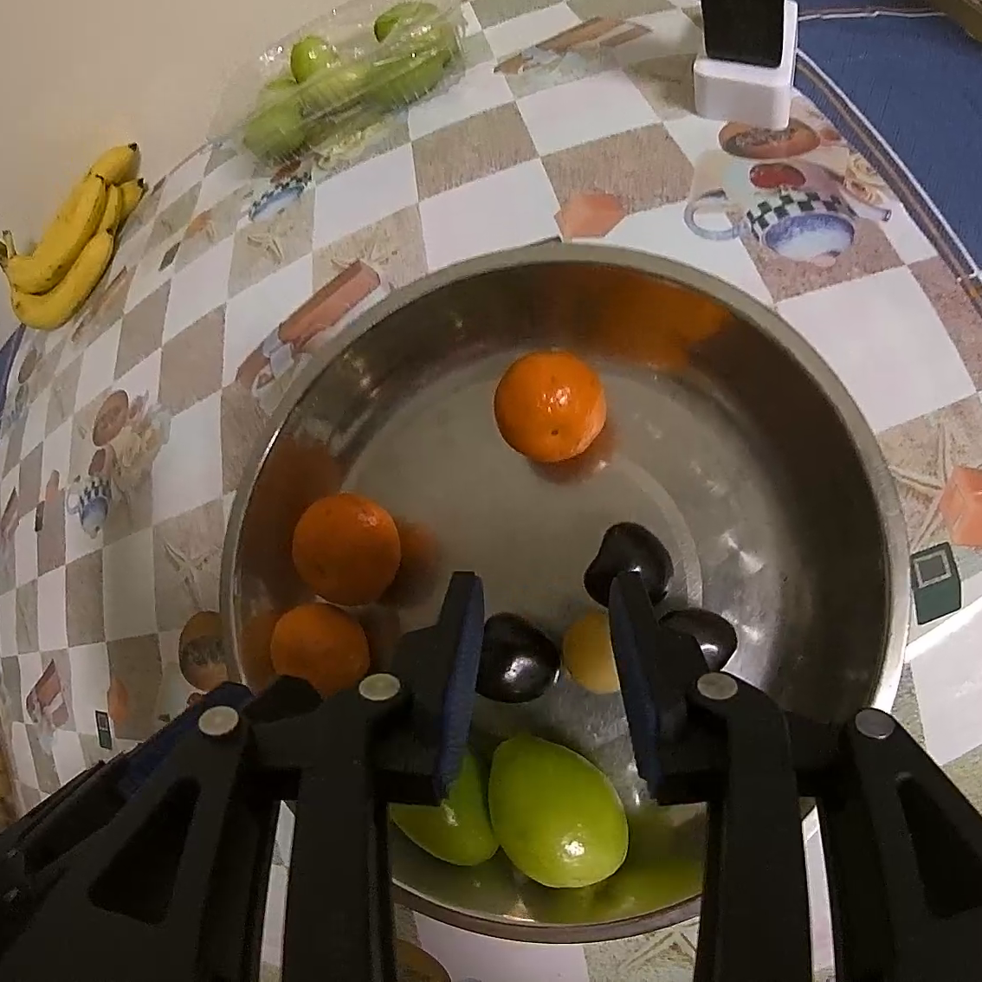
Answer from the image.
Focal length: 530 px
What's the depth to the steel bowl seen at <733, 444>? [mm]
roughly 172 mm
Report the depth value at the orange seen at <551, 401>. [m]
roughly 0.164 m
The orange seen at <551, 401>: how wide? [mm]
roughly 35 mm
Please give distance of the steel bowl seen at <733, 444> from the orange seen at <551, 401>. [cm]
roughly 6.4 cm
